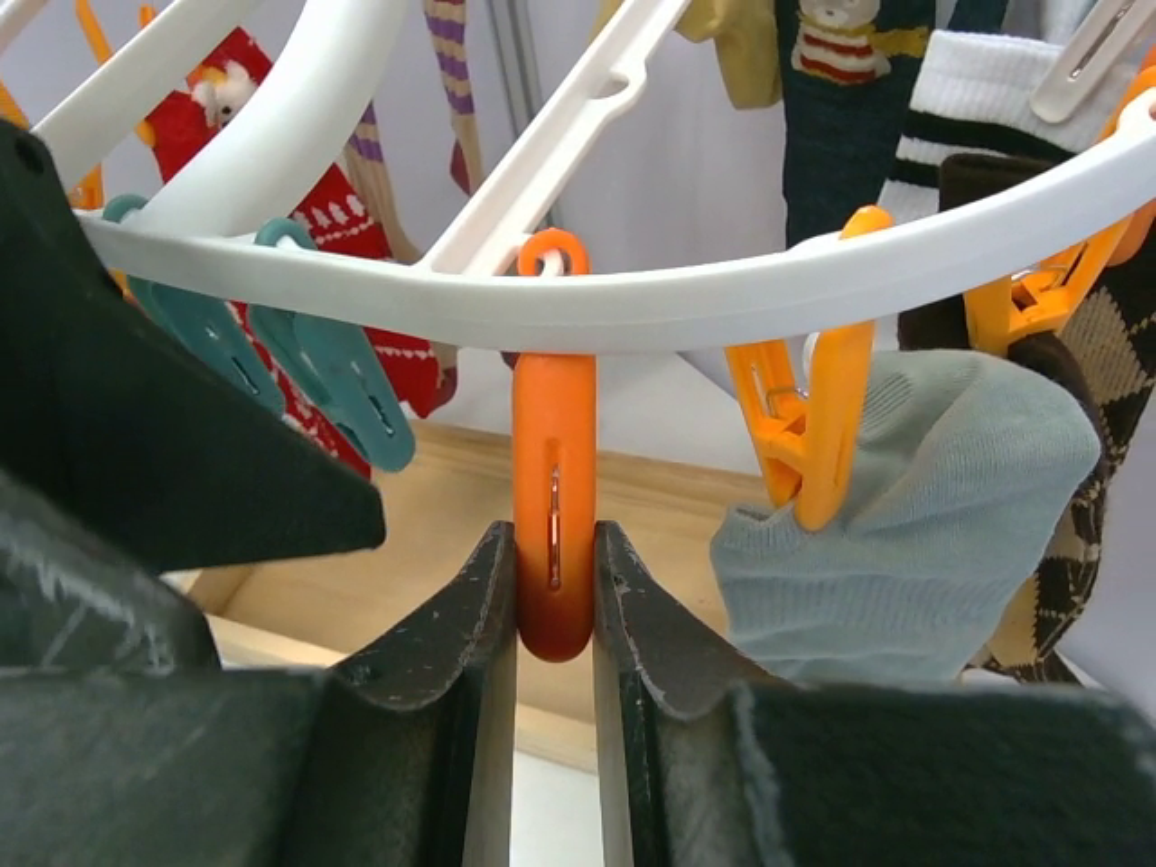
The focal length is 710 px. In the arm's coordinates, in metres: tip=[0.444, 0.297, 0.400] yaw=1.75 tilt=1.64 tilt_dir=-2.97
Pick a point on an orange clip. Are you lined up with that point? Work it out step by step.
Orange clip: at (555, 387)
Spot straight below the gripper: (555, 525)
Offset right in the image ≈ 0.003 m
Offset up in the image ≈ 0.007 m
Image right, in the arm's axes = (cos(yaw), sin(yaw)) = (cos(1.75), sin(1.75)) = (-0.178, 0.984)
Image up, in the arm's axes = (-sin(yaw), cos(yaw)) = (-0.984, -0.178)
Move = offset right * image right + offset up * image up = 0.003 * (-0.178, 0.984) + 0.007 * (-0.984, -0.178) = (-0.007, 0.002) m
Target = tip + move = (0.444, 0.297) + (-0.007, 0.002) = (0.437, 0.299) m
Distance to move = sqrt((-0.007)^2 + 0.002^2) = 0.007 m
Lined up (within 0.02 m)? 0.007 < 0.02, so yes
